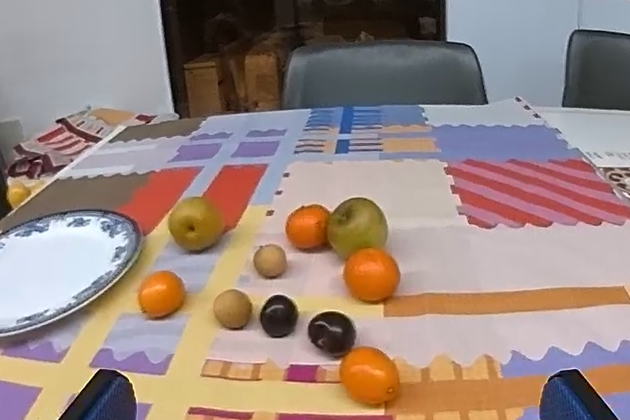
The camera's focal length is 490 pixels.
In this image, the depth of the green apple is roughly 382 mm.
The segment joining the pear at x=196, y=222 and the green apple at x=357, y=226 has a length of 141 mm.
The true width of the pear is 50 mm.
